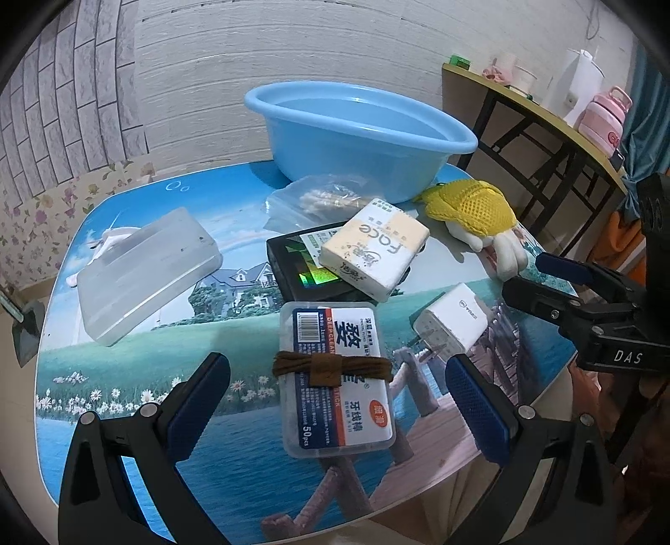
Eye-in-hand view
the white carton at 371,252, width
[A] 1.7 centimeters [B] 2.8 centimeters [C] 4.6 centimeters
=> [C]
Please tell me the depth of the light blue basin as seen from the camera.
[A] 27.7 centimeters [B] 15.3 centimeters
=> [B]
